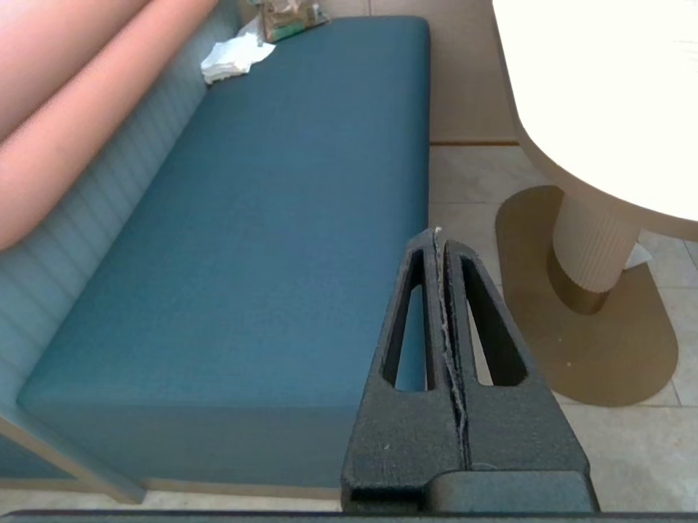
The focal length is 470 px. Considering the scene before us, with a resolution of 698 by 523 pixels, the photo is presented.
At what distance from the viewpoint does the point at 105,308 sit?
2.301 feet

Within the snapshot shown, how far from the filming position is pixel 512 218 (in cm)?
139.2

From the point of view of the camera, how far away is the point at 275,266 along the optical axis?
71.7cm

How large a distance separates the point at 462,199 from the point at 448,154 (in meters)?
0.248

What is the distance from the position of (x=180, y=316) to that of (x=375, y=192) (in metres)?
0.360

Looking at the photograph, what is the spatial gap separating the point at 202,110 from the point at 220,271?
0.501 m

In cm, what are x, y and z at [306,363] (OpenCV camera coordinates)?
(-5.1, 12.6, 59.7)

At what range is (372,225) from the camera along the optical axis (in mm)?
751

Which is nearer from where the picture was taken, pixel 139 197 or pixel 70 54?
pixel 70 54

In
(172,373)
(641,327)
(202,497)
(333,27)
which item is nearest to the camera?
(172,373)

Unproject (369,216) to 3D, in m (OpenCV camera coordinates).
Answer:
(0.035, -0.072, 0.766)

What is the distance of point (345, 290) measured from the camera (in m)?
0.669

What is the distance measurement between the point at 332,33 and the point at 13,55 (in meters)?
0.851

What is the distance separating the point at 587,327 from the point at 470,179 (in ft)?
2.102

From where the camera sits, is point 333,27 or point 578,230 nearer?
point 578,230

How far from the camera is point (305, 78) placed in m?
1.116

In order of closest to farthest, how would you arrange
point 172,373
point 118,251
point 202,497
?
point 172,373 < point 118,251 < point 202,497

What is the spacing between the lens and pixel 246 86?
3.673 feet

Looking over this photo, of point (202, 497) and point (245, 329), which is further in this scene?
point (202, 497)

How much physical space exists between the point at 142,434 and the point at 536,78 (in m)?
0.659

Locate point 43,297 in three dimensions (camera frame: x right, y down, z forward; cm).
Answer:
(-39.9, 4.8, 66.4)

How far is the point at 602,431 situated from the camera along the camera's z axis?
96.7cm

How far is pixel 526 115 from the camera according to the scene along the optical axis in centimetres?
40.2
